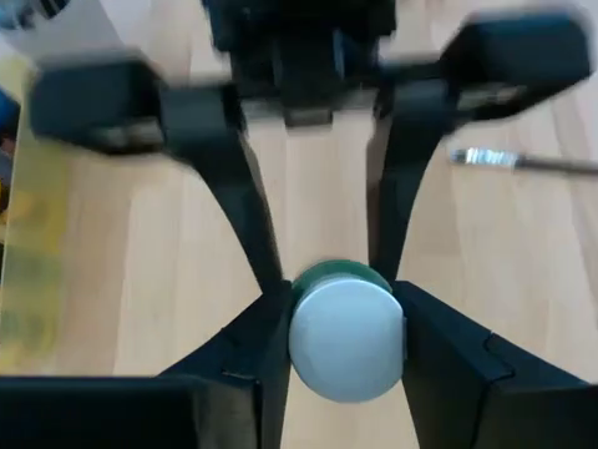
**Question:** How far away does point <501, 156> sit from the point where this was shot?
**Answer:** 34.1 cm

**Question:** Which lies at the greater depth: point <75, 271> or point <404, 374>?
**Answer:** point <75, 271>

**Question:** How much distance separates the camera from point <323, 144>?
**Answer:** 36.2 cm

